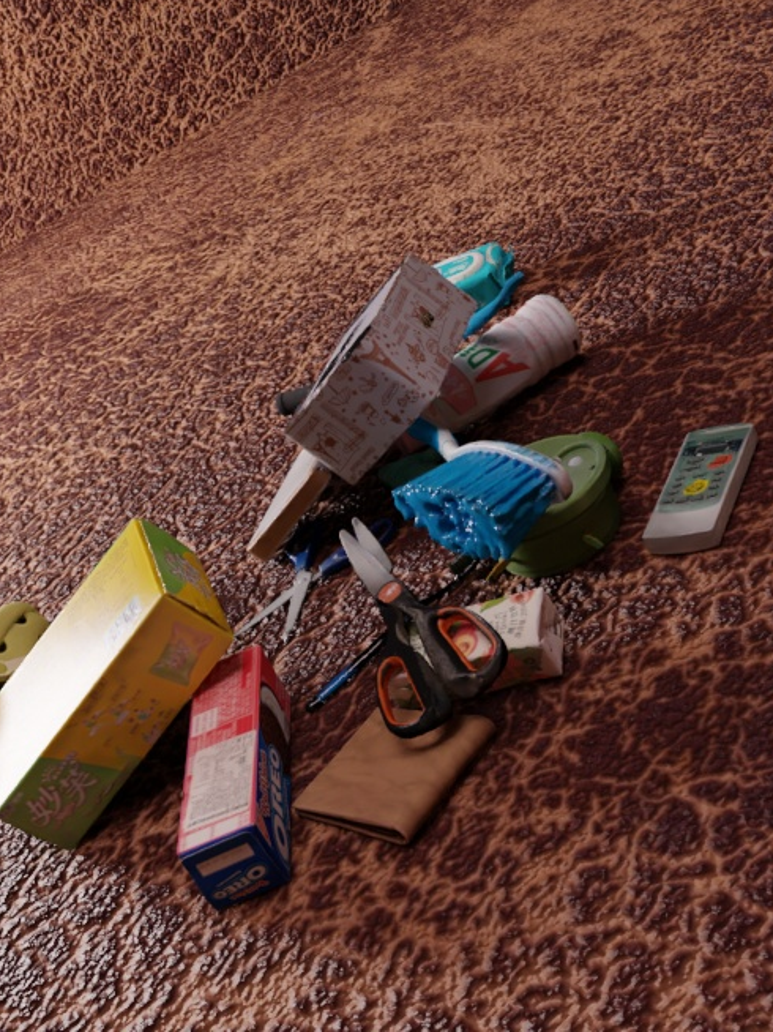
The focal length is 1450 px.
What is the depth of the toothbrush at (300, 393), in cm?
151.1
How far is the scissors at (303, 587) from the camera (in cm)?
123.1
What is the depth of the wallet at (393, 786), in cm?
95.2
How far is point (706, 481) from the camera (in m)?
1.052
